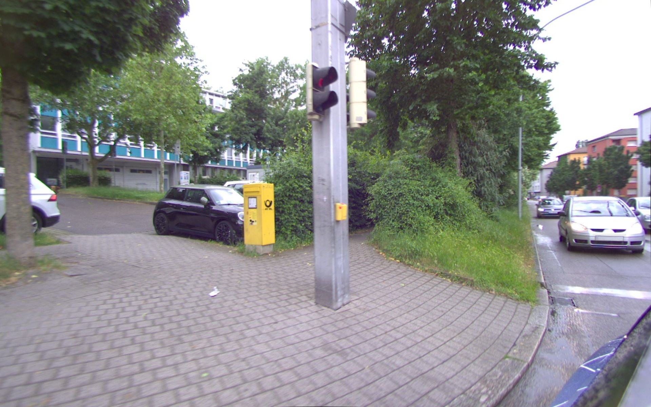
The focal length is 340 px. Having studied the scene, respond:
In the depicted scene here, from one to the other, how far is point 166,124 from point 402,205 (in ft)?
50.7

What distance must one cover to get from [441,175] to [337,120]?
4927 millimetres

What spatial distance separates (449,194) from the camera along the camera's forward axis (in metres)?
7.74

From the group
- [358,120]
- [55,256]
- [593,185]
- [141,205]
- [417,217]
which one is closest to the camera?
[358,120]

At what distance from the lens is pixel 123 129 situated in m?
22.0

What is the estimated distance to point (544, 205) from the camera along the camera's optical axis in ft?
81.4

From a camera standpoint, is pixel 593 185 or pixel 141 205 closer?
pixel 141 205

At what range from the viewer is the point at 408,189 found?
7.80 meters

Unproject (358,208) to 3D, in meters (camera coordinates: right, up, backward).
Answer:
(1.23, -0.29, -10.99)

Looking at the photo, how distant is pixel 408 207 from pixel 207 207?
5015 millimetres

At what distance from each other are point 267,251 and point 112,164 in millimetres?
40238

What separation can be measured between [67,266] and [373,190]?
6019mm

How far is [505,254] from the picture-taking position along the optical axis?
21.4 feet

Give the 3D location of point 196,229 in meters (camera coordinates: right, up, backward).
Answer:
(-3.30, -0.75, -8.94)

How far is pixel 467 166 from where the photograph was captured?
1145 centimetres

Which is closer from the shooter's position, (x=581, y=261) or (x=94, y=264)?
(x=94, y=264)

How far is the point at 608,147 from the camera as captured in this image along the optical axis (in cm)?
6878

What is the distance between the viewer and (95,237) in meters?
8.20

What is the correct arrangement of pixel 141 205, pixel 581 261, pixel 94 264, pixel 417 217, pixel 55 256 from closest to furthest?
1. pixel 94 264
2. pixel 55 256
3. pixel 417 217
4. pixel 581 261
5. pixel 141 205

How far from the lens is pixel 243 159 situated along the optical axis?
54.3 meters

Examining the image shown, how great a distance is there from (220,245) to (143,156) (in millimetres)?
37068

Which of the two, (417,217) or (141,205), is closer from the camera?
(417,217)

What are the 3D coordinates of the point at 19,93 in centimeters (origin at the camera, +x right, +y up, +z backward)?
(-419, 142, -468)
